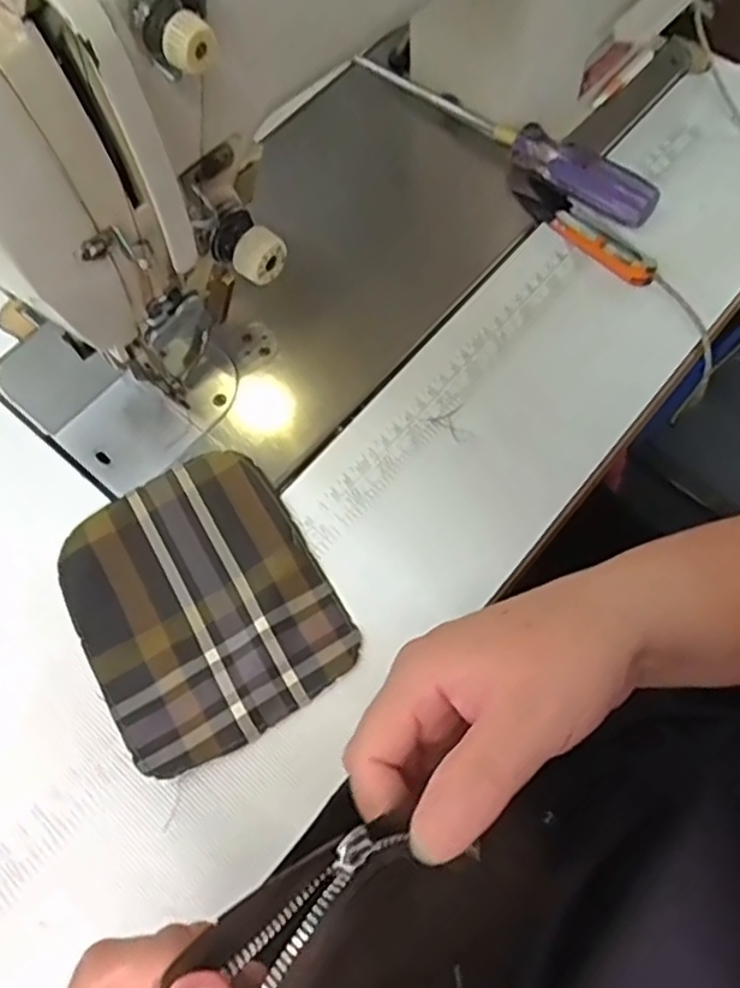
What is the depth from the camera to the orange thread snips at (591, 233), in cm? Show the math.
Edge pixels: (508, 174), (651, 283)
Actual size across the view ≈ 10.8 cm
Size in pixels = sqrt((651 - 508)^2 + (283 - 174)^2) = 180 px
Focal length ≈ 740 px
Depth = focal length * actual size / size in pixels = 740 * 10.8 / 180 = 44.4 cm
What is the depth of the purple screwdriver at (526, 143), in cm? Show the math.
Edge pixels: (358, 57), (652, 212)
Actual size across the view ≈ 20.5 cm
Size in pixels = sqrt((652 - 358)^2 + (212 - 57)^2) = 332 px
Depth = focal length * actual size / size in pixels = 740 * 20.5 / 332 = 45.7 cm
